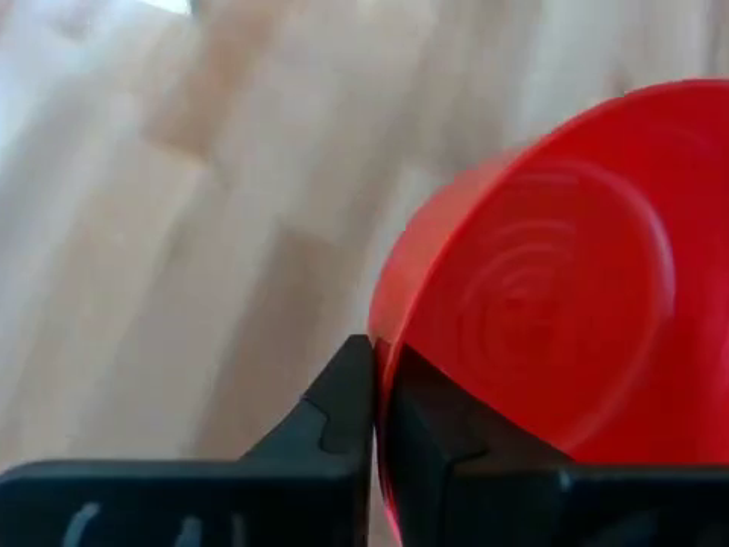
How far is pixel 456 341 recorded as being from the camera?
133mm

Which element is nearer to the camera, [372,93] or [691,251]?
[691,251]

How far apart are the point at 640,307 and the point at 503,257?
46 millimetres

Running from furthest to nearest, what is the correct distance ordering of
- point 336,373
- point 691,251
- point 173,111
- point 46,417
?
point 173,111 → point 46,417 → point 691,251 → point 336,373

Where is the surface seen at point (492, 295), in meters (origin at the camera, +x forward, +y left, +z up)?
(0.134, -0.034, -0.006)

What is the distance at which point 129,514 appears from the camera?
1.32 inches

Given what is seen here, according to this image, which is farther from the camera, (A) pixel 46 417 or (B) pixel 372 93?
(B) pixel 372 93

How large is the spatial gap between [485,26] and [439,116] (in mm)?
62

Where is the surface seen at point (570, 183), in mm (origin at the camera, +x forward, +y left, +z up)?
(130, -53, 23)

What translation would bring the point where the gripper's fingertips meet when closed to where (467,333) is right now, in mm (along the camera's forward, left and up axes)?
(24, -24, 4)

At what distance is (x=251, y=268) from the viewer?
20.9 centimetres

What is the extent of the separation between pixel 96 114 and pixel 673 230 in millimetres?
240

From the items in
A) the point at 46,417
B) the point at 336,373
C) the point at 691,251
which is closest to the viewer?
the point at 336,373

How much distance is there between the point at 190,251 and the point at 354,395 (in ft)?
0.511

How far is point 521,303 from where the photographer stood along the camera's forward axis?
0.451 feet

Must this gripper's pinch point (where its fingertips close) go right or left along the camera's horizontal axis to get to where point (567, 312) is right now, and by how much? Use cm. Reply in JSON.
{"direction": "right", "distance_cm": 5.3}

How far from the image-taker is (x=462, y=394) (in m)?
0.078

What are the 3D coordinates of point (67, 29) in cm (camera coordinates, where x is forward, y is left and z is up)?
(24.3, 15.3, 12.5)

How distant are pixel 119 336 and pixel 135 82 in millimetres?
126

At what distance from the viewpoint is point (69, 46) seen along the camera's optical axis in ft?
0.786

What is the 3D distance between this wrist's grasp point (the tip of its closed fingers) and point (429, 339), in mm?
22

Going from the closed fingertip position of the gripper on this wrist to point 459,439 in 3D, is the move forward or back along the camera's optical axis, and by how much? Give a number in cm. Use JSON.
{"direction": "back", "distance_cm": 4.6}

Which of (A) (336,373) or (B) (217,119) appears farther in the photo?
(B) (217,119)

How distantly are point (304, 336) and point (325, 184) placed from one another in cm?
7.0

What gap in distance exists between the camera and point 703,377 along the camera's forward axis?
0.467 ft

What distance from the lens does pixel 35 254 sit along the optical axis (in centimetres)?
20.4

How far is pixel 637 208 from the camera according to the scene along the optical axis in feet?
0.448
